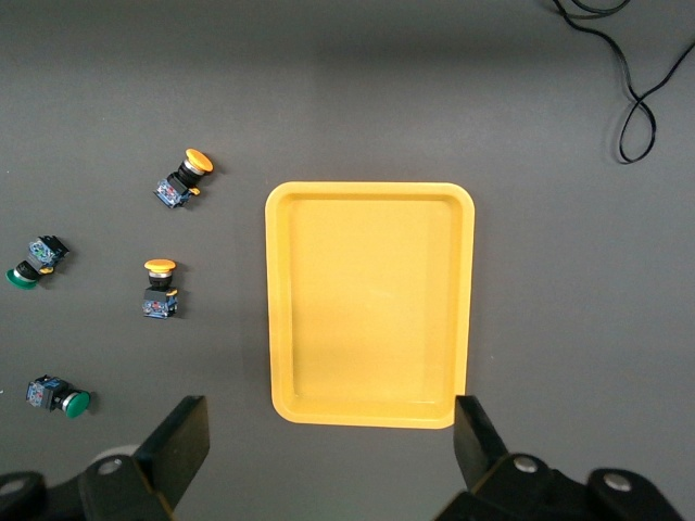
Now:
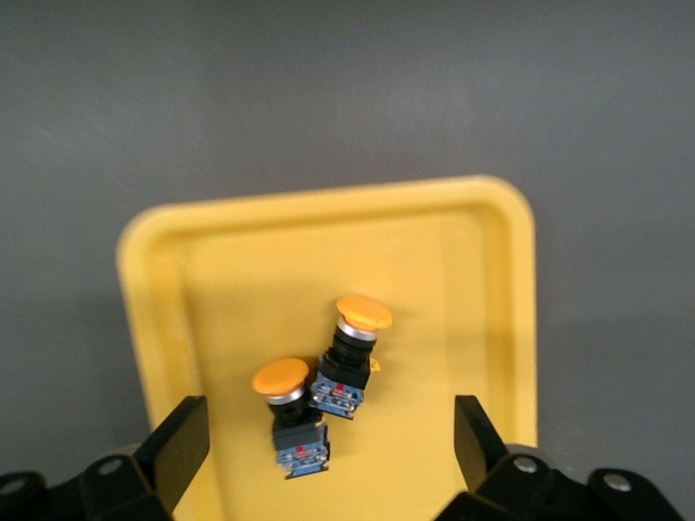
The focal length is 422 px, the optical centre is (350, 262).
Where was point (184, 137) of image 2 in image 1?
[302, 147]
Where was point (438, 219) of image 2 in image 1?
[427, 204]
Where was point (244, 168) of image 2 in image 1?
[330, 166]
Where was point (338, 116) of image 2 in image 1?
[381, 145]
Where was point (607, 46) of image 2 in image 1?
[527, 122]
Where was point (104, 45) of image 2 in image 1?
[270, 99]
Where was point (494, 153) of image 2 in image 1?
[461, 172]
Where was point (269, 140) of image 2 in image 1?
[345, 153]
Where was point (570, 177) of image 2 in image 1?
[502, 189]
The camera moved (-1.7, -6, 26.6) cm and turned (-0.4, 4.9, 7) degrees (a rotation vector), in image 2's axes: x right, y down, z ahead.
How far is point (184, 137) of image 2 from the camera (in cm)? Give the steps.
Same point in image 1: (302, 147)
Lens distortion: small
With the camera's turn undone = (302, 147) rotated by (0.4, -4.9, -7) degrees = (251, 151)
Parallax in x = 251 - 184 = 67 px
Pixels from centre = 251 - 350 = -99 px
Depth = (focal length · move right - pixels from centre · move ahead) / parallax = (422 · (-1.7) - (-99) · 26.6) / 67 = (-717.4 - (-2633.4)) / 67 = 1916 / 67 = 28.6 cm
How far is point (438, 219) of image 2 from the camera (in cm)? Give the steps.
Same point in image 1: (427, 204)
Lens distortion: small
With the camera's turn undone = (427, 204) rotated by (0.4, -4.9, -7) degrees = (383, 195)
Parallax in x = 383 - 438 = -55 px
Pixels from centre = 383 - 350 = 33 px
Depth = (focal length · move right - pixels from centre · move ahead) / parallax = (422 · (-1.7) - 33 · 26.6) / (-55) = (-717.4 - 877.8) / (-55) = -1595.2 / (-55) = 29.0 cm
